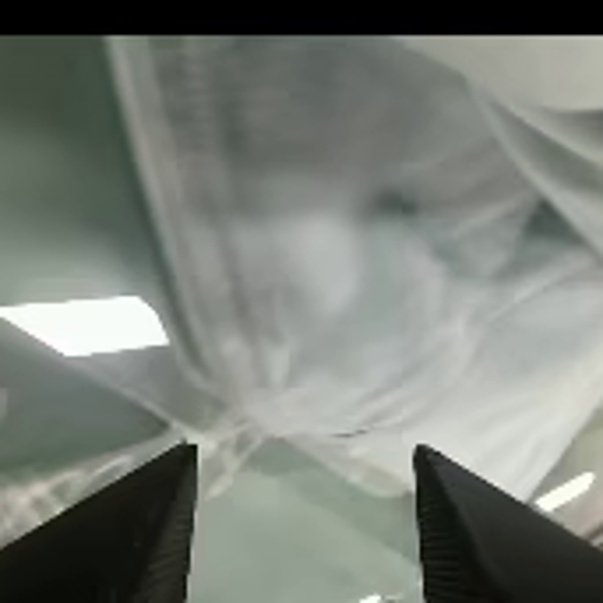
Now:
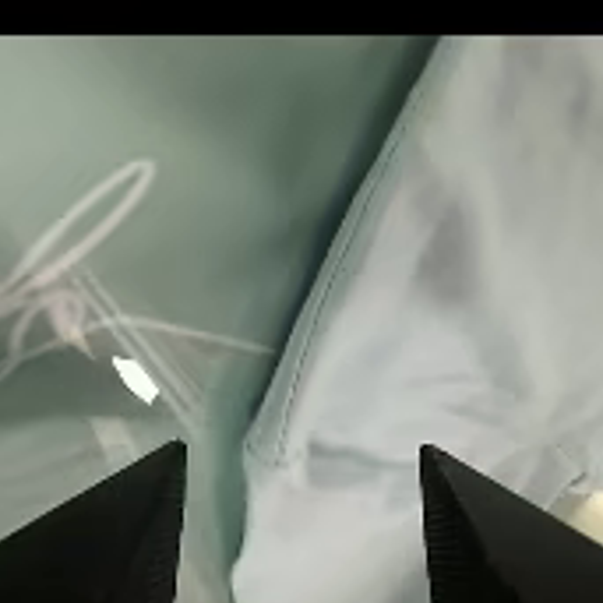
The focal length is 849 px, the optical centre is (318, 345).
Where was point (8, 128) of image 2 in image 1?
out of view
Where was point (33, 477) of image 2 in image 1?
out of view
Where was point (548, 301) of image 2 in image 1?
out of view
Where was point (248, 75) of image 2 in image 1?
out of view
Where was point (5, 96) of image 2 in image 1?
out of view
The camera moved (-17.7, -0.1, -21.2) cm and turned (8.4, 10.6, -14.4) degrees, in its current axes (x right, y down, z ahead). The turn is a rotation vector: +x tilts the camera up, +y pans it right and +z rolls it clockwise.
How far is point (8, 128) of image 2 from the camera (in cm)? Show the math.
Match in image 1: out of view, so can't triangulate
Depth by eye ≈ 12.2 cm
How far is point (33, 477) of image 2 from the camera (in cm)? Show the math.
Match in image 1: out of view, so can't triangulate
Depth by eye ≈ 16.8 cm
